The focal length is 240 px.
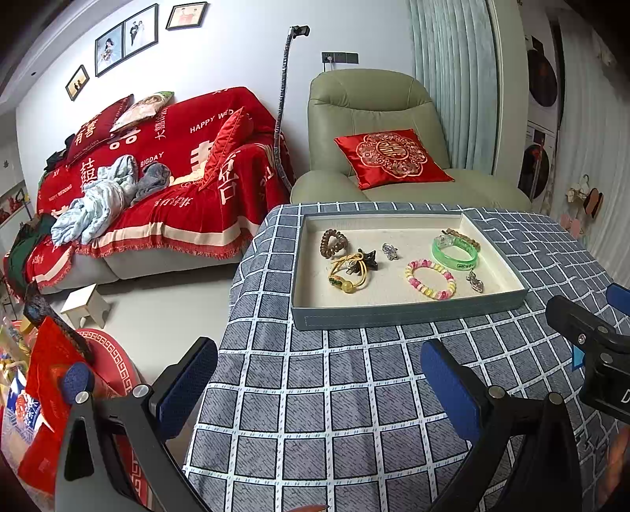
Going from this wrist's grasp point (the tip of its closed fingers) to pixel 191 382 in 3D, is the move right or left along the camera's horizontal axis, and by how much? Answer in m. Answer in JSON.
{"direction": "left", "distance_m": 0.047}

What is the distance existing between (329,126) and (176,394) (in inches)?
50.16

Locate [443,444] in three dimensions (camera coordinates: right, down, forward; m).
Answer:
(0.102, 0.143, 0.140)

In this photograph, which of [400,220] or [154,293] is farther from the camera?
[154,293]

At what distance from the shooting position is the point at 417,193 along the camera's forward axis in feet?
2.570

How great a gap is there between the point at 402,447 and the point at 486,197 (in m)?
0.926

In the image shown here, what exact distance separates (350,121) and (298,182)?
560 mm

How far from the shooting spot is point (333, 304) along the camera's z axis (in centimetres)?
27.7

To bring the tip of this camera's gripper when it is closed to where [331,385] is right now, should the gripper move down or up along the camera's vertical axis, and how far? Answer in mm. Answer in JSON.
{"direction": "down", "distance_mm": 69}

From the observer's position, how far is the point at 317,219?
40.1 centimetres

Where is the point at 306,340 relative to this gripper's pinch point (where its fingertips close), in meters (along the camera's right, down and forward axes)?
(-0.012, 0.039, 0.114)

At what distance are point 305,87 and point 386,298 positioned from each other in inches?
64.98

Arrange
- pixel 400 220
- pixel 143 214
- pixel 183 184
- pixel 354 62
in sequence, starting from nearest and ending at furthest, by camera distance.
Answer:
pixel 400 220, pixel 143 214, pixel 183 184, pixel 354 62

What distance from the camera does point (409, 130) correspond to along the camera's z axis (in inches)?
40.55

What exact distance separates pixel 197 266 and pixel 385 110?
1.257 m

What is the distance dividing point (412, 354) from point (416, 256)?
16.5 cm

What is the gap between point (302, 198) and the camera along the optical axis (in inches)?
28.34

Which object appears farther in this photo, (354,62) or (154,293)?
(354,62)

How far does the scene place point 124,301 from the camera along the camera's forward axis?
3.616 feet

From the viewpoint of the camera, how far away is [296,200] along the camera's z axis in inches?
28.36

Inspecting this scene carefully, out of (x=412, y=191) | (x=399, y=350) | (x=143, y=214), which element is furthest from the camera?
(x=143, y=214)

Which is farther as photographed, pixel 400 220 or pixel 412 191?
pixel 412 191

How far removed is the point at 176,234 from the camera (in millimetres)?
889

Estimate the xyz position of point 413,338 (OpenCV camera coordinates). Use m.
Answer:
(0.099, 0.071, 0.231)

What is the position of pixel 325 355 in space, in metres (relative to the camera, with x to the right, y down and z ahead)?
(0.007, 0.084, 0.227)

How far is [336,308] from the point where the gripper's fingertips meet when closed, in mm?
99

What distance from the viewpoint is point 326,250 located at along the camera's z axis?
345 mm
